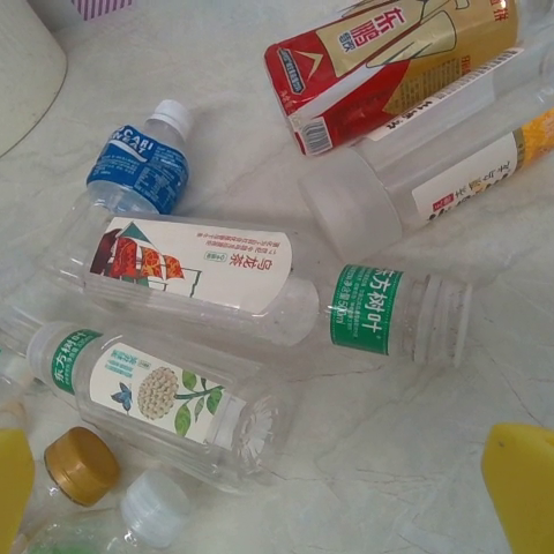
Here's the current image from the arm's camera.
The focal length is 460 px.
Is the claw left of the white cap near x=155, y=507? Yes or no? No.
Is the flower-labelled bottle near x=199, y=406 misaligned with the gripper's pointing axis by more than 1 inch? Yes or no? Yes.
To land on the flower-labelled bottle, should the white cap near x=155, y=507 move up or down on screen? up
